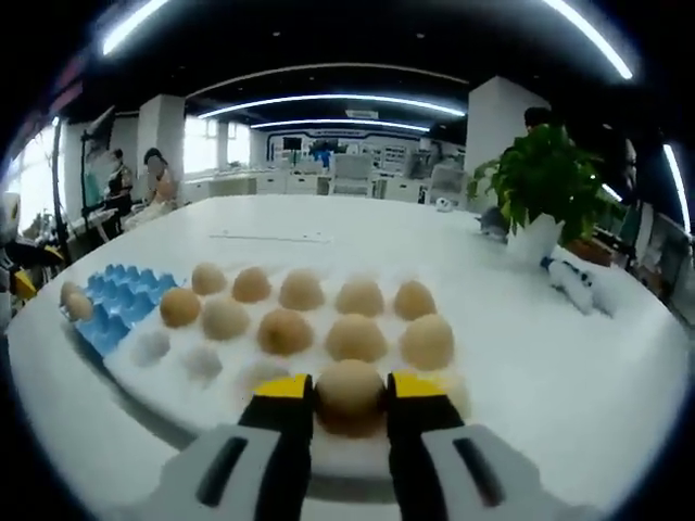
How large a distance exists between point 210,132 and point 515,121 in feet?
21.53

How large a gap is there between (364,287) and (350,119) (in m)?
6.70

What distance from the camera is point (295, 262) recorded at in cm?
34.9

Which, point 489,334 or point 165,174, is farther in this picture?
point 165,174

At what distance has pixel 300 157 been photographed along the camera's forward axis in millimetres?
5384

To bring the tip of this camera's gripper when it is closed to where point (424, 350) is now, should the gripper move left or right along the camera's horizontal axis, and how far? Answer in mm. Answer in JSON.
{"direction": "right", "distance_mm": 38}

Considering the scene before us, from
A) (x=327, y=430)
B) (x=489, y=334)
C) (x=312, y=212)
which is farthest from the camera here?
(x=312, y=212)

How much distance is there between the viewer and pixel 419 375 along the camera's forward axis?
0.13 meters

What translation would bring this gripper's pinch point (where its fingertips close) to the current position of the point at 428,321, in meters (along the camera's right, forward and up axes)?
(0.042, 0.020, 0.019)

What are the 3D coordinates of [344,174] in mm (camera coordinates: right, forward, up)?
(-61, 2389, 1052)

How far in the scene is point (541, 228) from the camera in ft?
1.20

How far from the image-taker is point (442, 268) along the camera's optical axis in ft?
1.19

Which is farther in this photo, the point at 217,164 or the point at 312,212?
the point at 217,164

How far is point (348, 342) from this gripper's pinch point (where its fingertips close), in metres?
0.02

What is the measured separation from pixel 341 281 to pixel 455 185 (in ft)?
8.62

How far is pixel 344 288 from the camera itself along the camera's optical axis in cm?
20.2

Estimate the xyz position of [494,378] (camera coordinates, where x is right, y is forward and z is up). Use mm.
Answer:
(125, 153, -95)

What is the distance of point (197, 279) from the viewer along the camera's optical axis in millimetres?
199

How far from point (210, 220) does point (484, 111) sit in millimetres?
3564

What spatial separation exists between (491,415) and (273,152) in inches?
275.43

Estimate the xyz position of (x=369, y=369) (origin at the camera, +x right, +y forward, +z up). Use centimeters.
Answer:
(1.0, 11.2, -5.3)

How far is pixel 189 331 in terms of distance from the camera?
0.15 meters

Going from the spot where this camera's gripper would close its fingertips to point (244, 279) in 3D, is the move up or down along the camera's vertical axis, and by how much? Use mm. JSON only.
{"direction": "up", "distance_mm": 45}

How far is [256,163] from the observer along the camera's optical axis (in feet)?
19.24

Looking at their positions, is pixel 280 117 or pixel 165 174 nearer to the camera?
pixel 165 174

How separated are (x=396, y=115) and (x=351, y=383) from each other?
275.24 inches

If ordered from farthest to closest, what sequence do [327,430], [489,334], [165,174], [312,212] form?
[165,174] → [312,212] → [489,334] → [327,430]
